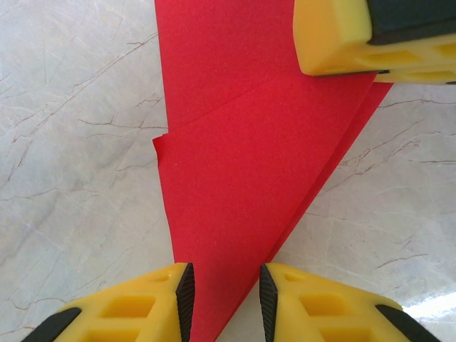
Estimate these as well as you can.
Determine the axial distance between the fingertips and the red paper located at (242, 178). I'd say 1.2 inches.
